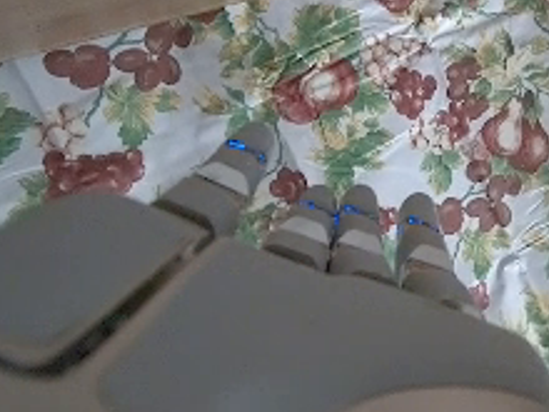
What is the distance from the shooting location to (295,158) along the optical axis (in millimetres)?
628

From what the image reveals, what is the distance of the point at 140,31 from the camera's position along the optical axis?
0.649 m

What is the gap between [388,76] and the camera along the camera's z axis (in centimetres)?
63.3

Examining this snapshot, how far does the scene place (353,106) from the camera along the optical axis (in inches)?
24.74

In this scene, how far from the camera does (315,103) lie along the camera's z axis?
0.625m

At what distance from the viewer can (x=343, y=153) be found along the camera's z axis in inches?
24.70

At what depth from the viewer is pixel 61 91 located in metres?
0.651

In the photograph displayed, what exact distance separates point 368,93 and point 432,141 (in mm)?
96

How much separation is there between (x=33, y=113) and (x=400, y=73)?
37.3 cm

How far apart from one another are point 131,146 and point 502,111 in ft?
1.380

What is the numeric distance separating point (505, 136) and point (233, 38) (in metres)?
0.336

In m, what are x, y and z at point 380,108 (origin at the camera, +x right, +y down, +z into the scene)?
(0.120, -0.104, 0.633)

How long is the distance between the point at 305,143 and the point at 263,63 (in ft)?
0.302

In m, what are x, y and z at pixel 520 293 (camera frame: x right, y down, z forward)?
(0.307, 0.108, 0.664)

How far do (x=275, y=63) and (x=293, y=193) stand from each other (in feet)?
0.435

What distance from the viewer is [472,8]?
631mm

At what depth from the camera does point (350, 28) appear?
2.055 feet

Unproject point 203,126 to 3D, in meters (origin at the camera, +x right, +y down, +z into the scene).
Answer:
(-0.070, -0.082, 0.648)
